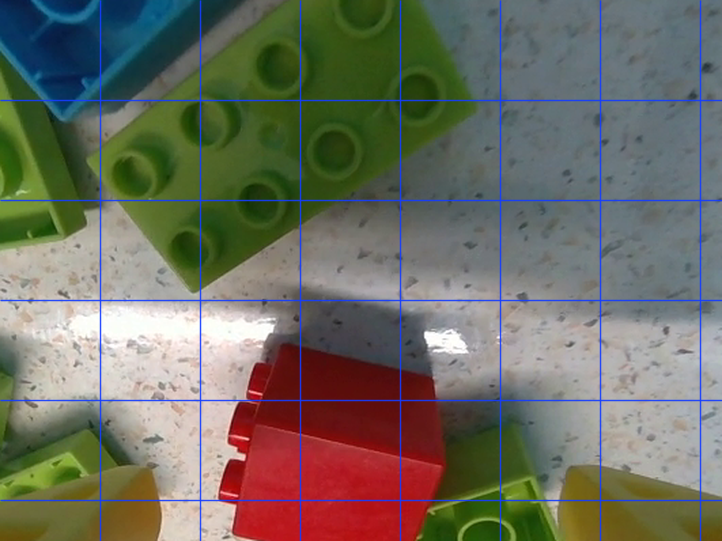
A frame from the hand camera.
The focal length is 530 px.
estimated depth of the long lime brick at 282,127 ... 9.2 cm
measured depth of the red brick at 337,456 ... 10.4 cm
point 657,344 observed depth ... 12.5 cm
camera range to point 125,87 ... 9.6 cm
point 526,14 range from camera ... 10.3 cm
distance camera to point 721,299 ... 12.1 cm
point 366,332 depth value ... 12.7 cm
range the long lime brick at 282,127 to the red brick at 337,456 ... 6.3 cm
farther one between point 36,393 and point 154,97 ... point 36,393
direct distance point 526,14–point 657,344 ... 7.9 cm
